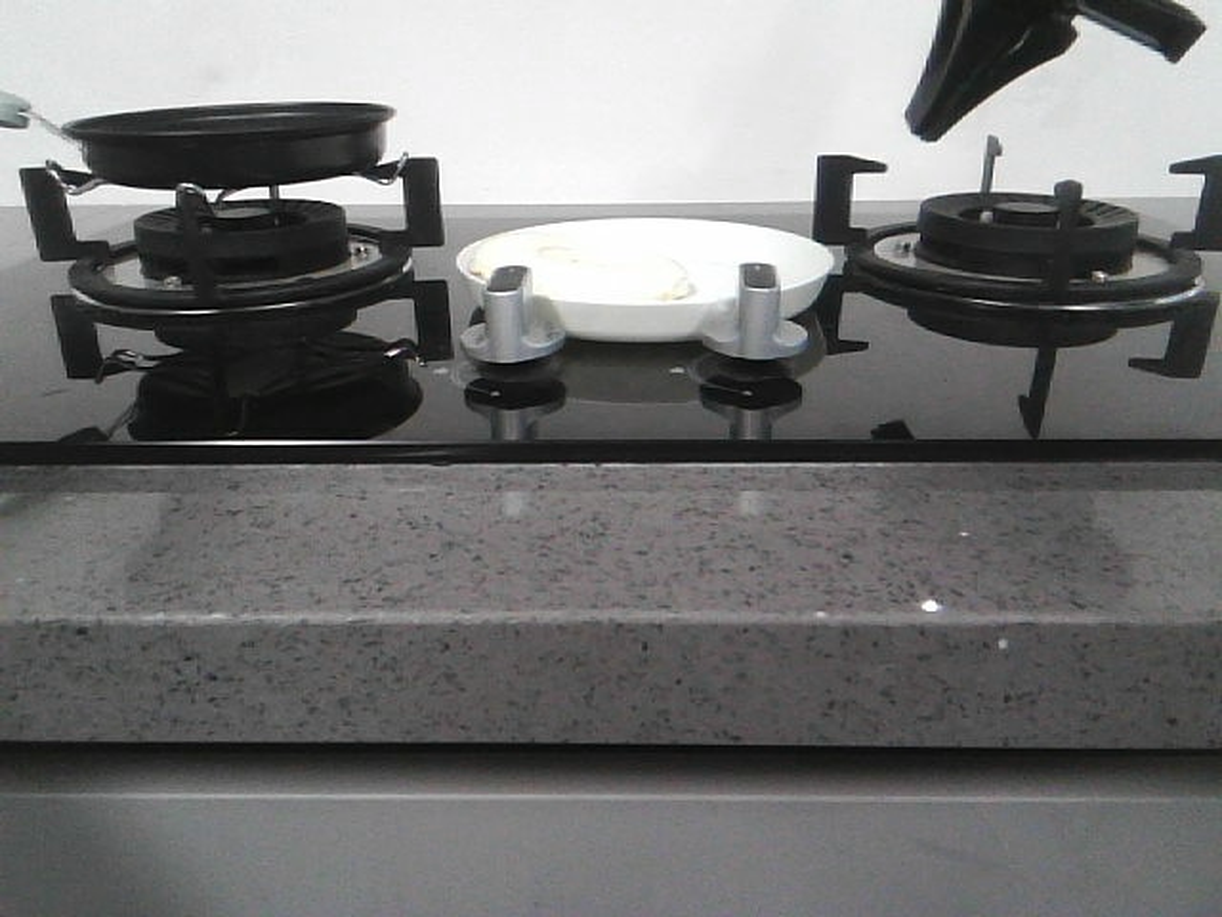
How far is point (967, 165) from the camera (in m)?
0.77
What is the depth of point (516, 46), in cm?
74.4
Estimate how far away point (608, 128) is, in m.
0.76
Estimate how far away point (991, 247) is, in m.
0.48
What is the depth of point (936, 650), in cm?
23.5
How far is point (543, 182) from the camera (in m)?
0.78
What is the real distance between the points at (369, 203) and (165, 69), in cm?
18.7
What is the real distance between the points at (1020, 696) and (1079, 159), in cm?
66.7
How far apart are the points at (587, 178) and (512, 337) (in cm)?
47.0
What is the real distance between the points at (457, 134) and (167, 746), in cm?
59.9
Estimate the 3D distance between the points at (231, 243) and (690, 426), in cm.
47.4
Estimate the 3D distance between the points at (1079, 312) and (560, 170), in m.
0.46
